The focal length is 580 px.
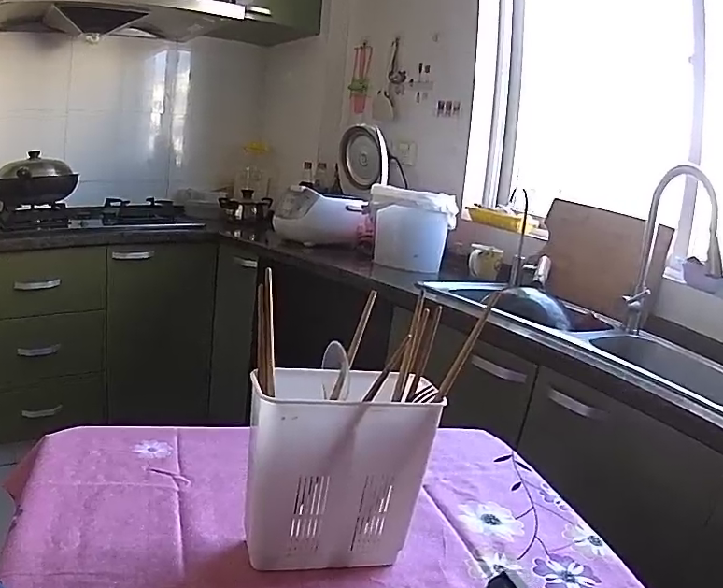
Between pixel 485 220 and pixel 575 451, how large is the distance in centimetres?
96.3

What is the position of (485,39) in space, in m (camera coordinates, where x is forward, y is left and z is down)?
(1.777, -0.442, -0.861)

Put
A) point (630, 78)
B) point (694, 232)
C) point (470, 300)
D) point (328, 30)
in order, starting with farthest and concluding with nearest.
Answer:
point (328, 30) → point (630, 78) → point (694, 232) → point (470, 300)

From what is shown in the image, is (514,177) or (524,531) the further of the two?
(514,177)

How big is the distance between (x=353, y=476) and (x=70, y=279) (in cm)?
153.5

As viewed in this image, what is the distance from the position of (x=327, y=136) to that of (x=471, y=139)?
0.650 metres

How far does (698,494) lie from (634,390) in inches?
7.80

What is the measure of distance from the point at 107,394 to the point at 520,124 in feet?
5.529

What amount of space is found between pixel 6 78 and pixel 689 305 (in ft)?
7.719

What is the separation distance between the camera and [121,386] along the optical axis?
1.852 meters

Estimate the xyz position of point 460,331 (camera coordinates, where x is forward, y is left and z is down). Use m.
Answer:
(1.161, -0.203, 0.070)

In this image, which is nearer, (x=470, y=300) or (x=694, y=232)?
(x=470, y=300)

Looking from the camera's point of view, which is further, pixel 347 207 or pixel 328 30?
pixel 328 30

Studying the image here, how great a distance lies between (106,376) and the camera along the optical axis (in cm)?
180.6

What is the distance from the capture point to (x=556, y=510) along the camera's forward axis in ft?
1.956

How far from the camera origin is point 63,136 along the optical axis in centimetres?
200.8

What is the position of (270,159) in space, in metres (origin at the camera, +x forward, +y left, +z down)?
(2.486, 0.379, -0.603)

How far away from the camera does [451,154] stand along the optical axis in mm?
1883

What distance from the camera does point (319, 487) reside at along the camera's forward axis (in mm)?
411

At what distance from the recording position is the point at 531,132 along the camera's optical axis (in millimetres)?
1809

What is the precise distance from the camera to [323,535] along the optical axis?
42.5 centimetres

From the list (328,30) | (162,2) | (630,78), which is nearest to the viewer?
(630,78)

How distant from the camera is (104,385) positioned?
180.8 centimetres
